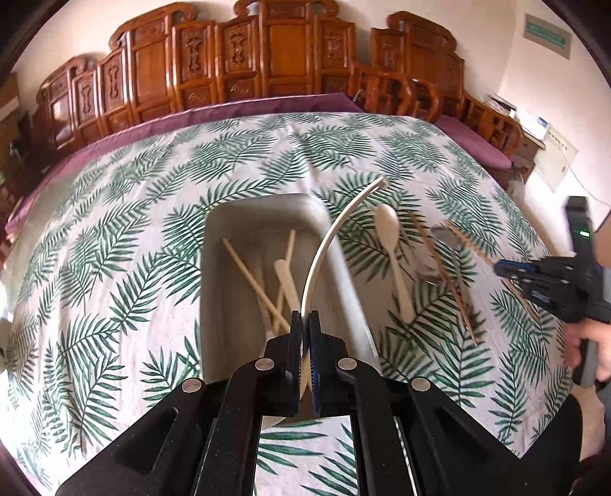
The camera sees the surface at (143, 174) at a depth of 359 mm.
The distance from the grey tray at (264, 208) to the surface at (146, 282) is 165 mm.
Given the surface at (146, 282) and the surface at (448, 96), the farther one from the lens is the surface at (448, 96).
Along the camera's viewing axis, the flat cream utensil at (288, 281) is 229 mm out.
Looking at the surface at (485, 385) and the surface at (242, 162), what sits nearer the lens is the surface at (485, 385).
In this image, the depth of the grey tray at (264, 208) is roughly 247 mm.
